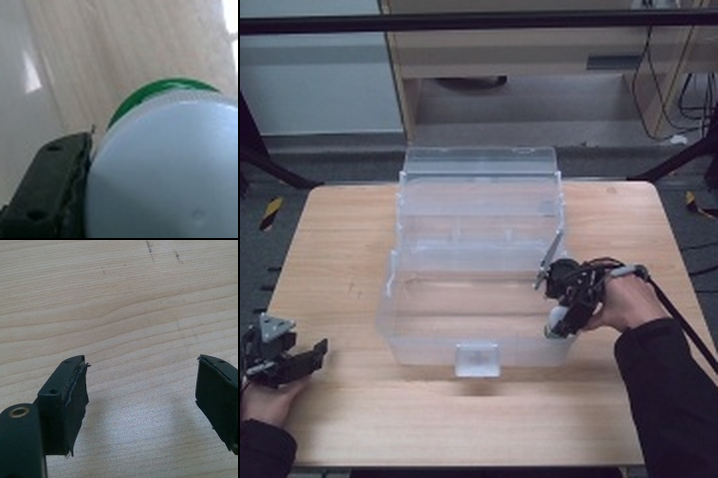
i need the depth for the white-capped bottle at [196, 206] 85 mm.
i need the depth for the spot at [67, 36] 184 mm.
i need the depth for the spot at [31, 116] 187 mm.
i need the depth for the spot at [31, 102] 187 mm.
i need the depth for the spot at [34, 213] 75 mm.
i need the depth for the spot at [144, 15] 182 mm.
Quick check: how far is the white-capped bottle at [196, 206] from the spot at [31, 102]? About 113 mm apart.
